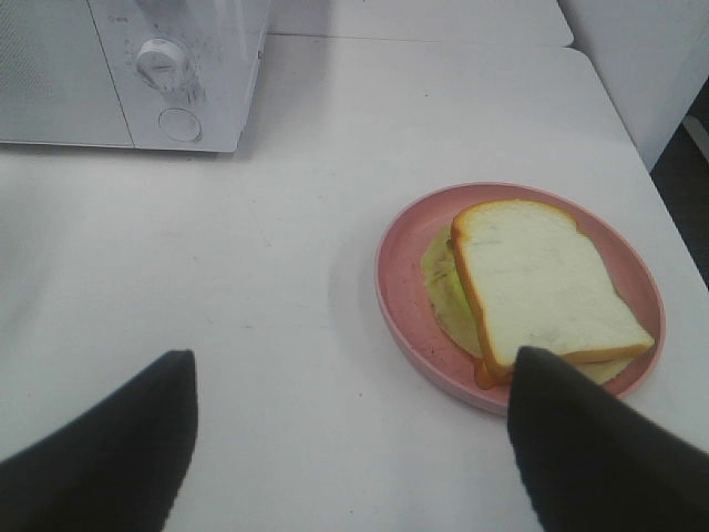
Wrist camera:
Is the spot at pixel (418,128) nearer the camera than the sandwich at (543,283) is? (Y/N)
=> N
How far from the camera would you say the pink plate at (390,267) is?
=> about 43.5 centimeters
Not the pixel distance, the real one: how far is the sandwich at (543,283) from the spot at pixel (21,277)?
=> about 38.9 centimeters
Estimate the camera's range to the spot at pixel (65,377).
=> about 37.8 centimeters
